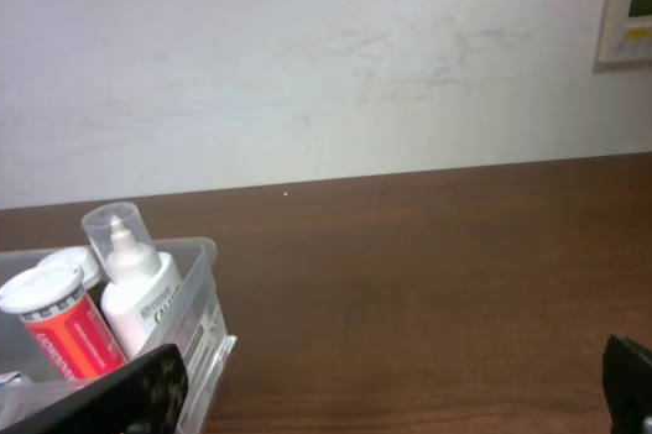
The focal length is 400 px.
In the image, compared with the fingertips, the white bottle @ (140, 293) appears higher.
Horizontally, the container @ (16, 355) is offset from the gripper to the left.
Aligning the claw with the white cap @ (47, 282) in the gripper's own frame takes 6.4 inches left and 1.5 inches down.
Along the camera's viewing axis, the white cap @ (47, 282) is 7.7 inches out.
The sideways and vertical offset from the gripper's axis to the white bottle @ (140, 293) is 5.8 inches left and 2.8 inches down.
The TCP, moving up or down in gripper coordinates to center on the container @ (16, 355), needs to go 7.0 inches down.
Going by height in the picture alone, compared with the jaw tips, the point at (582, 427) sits lower.
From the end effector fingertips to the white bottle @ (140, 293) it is 8.2 inches.
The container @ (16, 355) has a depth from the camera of 13.4 inches.
